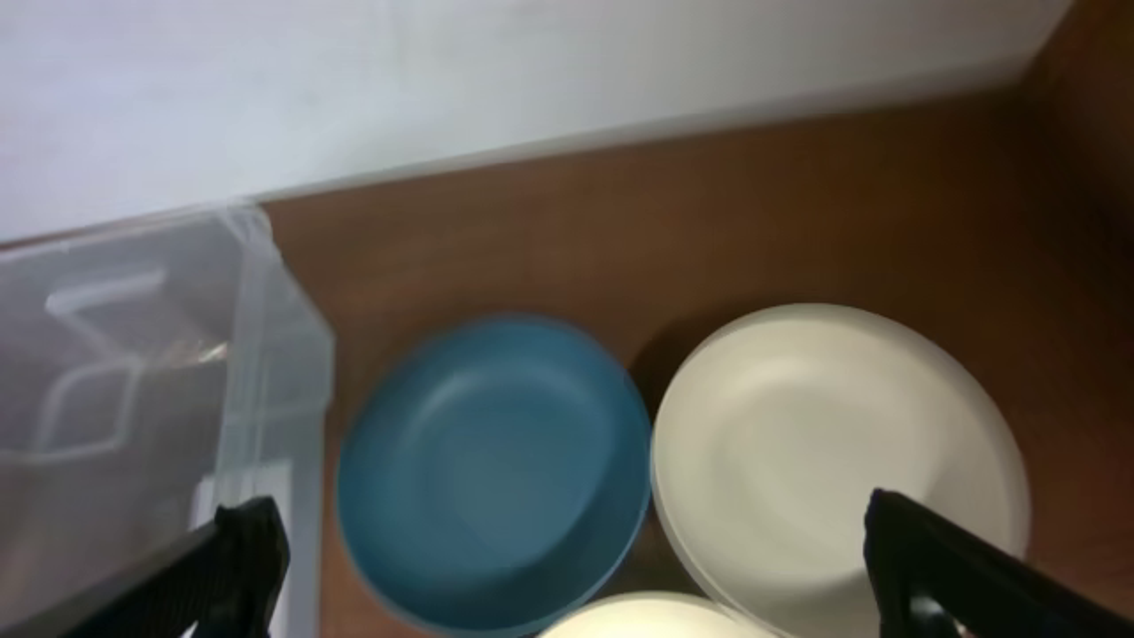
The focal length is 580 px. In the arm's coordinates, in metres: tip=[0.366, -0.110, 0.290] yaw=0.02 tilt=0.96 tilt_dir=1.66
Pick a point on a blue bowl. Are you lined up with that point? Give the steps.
Blue bowl: at (493, 486)
Spot straight below the gripper: (610, 615)
Offset right in the picture ≈ -0.080 m
Offset up in the picture ≈ 0.084 m
Picture right, in the arm's axes = (cos(yaw), sin(yaw)) = (cos(0.02), sin(0.02)) = (1.000, 0.020)
Picture up, in the arm's axes = (-sin(yaw), cos(yaw)) = (-0.020, 1.000)
Move = offset right · picture right + offset up · picture up = -0.080 · (1.000, 0.020) + 0.084 · (-0.020, 1.000) = (-0.082, 0.082) m
New position = tip + move = (0.366, -0.110) + (-0.082, 0.082) = (0.284, -0.028) m
Length of the move = √((-0.082)² + 0.082²) = 0.116 m
Lined up (within 0.02 m)? 0.116 ≥ 0.02, so no
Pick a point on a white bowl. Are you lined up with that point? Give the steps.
White bowl: at (824, 408)
Spot straight below the gripper: (610, 615)
Offset right in the picture ≈ 0.153 m
Offset up in the picture ≈ 0.130 m
Picture right, in the arm's axes = (cos(yaw), sin(yaw)) = (cos(0.02), sin(0.02)) = (1.000, 0.020)
Picture up, in the arm's axes = (-sin(yaw), cos(yaw)) = (-0.020, 1.000)
Move = offset right · picture right + offset up · picture up = 0.153 · (1.000, 0.020) + 0.130 · (-0.020, 1.000) = (0.150, 0.133) m
New position = tip + move = (0.366, -0.110) + (0.150, 0.133) = (0.516, 0.023) m
Length of the move = √(0.150² + 0.133²) = 0.200 m
Lined up (within 0.02 m)? 0.200 ≥ 0.02, so no
